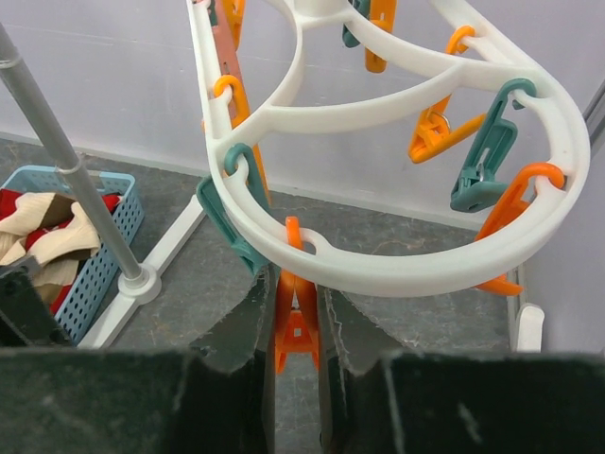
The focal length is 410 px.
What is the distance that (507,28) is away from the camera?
479 mm

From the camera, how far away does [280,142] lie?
0.70 m

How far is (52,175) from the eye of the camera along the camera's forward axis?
26.84 inches

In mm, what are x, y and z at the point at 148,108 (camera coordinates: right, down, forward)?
(-271, -209, 720)

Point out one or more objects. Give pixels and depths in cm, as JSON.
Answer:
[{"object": "orange clothespin", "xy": [295, 332], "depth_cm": 12.4}]

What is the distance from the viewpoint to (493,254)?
10.6cm

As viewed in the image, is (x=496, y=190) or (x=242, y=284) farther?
(x=242, y=284)

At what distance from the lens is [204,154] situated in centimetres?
76.9

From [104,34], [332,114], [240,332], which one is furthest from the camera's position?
[104,34]

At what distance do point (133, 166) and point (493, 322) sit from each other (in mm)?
687

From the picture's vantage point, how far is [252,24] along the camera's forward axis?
56.0cm

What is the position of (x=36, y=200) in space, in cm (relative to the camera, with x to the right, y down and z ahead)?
(-37.2, -3.8, 56.9)

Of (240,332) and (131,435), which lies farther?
(240,332)

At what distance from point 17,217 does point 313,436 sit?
0.48 m

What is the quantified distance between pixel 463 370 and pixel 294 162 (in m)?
0.70

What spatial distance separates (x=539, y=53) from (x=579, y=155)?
45.7cm

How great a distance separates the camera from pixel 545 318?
0.55m

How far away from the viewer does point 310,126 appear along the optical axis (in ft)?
0.50
